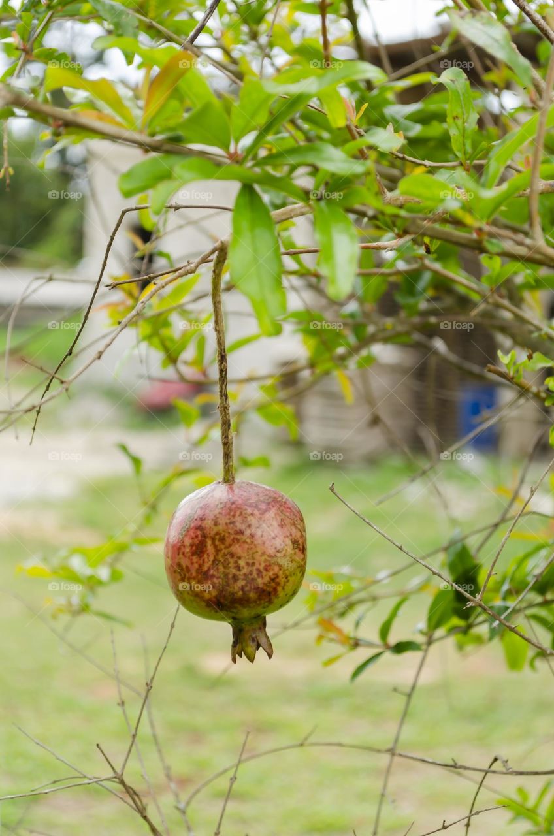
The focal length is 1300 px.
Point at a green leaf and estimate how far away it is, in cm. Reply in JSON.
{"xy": [256, 259], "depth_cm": 62.9}
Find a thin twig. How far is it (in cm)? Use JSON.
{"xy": [222, 366], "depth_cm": 65.8}
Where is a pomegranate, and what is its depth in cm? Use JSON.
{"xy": [237, 557], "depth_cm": 66.2}
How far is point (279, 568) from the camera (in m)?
0.66
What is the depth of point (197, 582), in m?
0.66
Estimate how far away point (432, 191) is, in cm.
64.2
